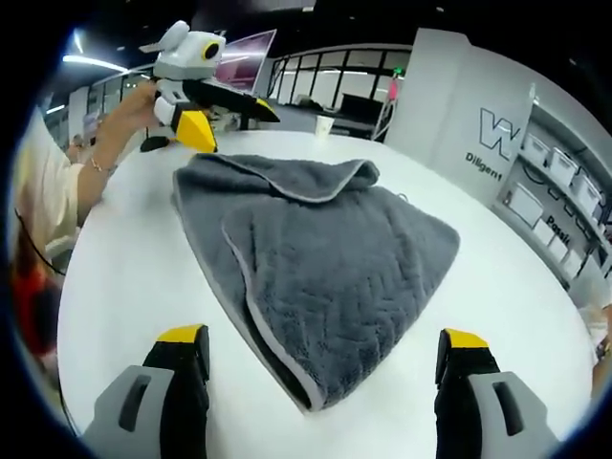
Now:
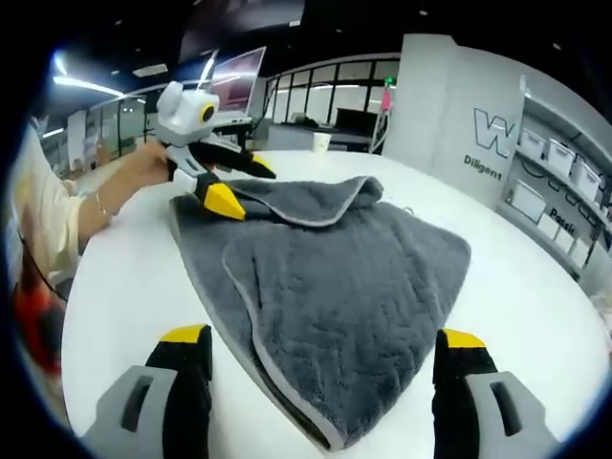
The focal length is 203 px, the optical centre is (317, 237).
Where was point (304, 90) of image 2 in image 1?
[311, 73]
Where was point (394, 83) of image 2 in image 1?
[403, 74]
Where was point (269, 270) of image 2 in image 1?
[265, 237]
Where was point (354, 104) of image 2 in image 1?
[360, 91]
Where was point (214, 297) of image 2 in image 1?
[212, 261]
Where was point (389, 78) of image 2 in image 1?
[398, 69]
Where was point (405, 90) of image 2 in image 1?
[414, 82]
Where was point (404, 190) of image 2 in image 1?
[401, 179]
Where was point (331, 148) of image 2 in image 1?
[333, 132]
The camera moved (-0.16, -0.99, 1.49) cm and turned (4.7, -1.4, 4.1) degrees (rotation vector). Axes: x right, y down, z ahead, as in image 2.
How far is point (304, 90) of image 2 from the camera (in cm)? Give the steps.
Same point in image 1: (311, 73)
Lens distortion: too large to triangulate
Estimated depth ≈ 434.4 cm
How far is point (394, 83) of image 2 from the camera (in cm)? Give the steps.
Same point in image 1: (403, 74)
Lens distortion: too large to triangulate
Estimated depth ≈ 258.8 cm
